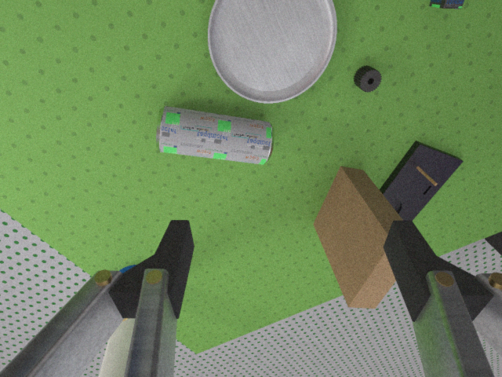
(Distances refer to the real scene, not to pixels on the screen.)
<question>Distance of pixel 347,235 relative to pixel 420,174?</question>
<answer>Roughly 161 mm.</answer>
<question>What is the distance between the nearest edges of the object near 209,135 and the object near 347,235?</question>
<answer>Roughly 121 mm.</answer>
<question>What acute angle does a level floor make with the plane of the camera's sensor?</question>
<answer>Roughly 36°.</answer>
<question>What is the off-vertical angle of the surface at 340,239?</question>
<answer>Roughly 0°.</answer>
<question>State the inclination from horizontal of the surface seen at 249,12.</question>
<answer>Roughly 0°.</answer>
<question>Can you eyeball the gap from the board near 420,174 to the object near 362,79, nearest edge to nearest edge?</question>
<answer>Roughly 121 mm.</answer>
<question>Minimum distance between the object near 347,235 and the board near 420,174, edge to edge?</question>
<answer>Roughly 36 mm.</answer>
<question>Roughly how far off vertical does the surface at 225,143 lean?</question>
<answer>Roughly 79°.</answer>
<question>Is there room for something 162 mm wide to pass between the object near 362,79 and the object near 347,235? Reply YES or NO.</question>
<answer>NO.</answer>
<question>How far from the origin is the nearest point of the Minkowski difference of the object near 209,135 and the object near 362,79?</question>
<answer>Roughly 113 mm.</answer>
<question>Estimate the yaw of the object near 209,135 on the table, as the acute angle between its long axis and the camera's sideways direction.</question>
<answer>Roughly 12°.</answer>
